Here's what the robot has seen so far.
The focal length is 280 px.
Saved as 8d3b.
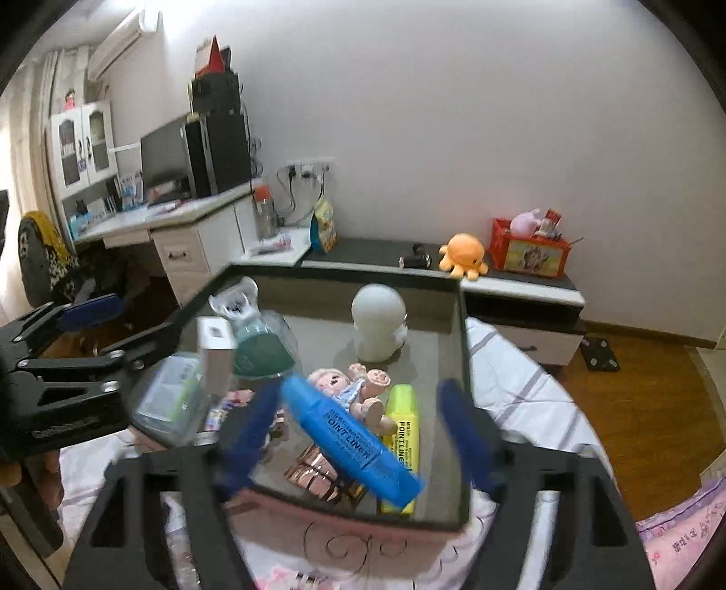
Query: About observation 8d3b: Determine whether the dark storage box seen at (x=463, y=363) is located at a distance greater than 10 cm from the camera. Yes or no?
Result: Yes
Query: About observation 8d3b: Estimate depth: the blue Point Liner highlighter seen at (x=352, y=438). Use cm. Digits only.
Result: 11.6
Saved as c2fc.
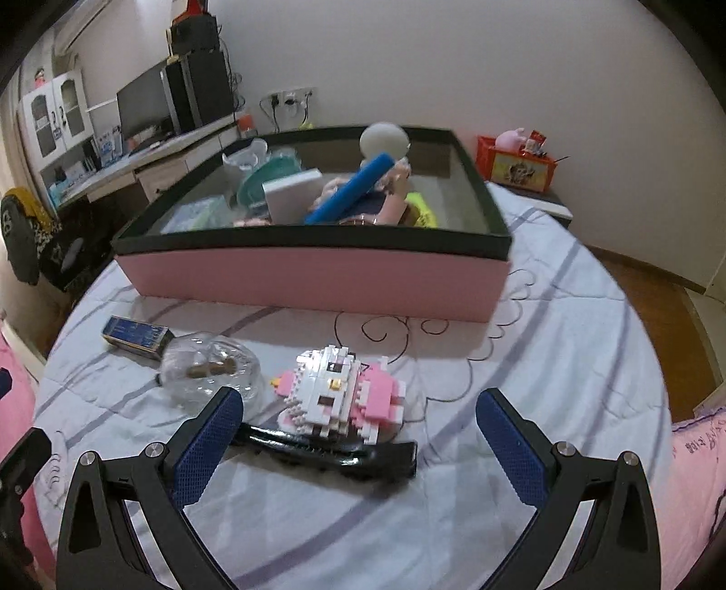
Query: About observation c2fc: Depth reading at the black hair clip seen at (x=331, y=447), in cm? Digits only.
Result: 9.8
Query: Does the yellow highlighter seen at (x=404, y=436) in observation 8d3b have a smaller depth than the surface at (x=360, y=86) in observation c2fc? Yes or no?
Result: Yes
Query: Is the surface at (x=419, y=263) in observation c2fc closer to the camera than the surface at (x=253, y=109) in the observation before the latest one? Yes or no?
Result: Yes
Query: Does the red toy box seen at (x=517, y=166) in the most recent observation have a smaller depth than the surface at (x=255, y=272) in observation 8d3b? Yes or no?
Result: No
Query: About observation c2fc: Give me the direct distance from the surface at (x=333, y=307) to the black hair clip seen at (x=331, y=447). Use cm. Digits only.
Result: 8.4
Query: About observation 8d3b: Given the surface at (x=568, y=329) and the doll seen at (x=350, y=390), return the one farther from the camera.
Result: surface at (x=568, y=329)
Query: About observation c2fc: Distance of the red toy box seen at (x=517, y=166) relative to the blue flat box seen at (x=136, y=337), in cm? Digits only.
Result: 122.5
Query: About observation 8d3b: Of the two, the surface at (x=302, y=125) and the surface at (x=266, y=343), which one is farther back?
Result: surface at (x=302, y=125)
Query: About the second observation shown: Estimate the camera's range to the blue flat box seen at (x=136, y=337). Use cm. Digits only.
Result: 14.4
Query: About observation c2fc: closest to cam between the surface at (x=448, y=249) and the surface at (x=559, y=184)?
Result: surface at (x=448, y=249)
